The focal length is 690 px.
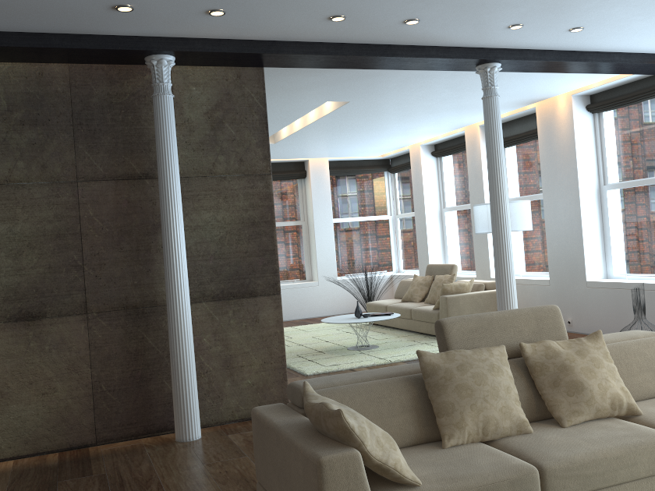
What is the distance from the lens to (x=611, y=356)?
12.8ft

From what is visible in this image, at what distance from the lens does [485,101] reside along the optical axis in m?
6.27

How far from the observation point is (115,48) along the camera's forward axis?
4.92m

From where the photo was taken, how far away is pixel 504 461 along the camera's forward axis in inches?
119

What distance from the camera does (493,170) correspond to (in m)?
6.24

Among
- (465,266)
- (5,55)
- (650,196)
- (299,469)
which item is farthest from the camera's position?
(465,266)

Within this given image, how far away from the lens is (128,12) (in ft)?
14.7

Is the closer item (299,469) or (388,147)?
(299,469)

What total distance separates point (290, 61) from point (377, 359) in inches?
147

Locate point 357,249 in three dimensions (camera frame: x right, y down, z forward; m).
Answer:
(0.60, 0.08, 13.78)

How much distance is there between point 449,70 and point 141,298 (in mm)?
3420

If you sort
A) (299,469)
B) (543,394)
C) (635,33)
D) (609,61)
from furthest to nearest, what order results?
1. (609,61)
2. (635,33)
3. (543,394)
4. (299,469)

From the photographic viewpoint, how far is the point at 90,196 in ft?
17.2

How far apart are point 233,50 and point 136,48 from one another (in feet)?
2.35

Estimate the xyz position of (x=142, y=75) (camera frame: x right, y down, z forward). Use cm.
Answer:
(-146, -133, 541)

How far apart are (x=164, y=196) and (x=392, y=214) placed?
9273mm

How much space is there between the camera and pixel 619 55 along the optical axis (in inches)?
260

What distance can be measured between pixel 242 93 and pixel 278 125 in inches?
135

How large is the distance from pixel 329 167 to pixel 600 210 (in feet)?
19.6

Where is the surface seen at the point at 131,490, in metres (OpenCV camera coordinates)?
(-1.18, 1.47, 4.17)

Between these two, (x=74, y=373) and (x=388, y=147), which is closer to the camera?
(x=74, y=373)

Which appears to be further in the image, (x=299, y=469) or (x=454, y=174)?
(x=454, y=174)

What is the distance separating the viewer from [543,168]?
30.2 ft
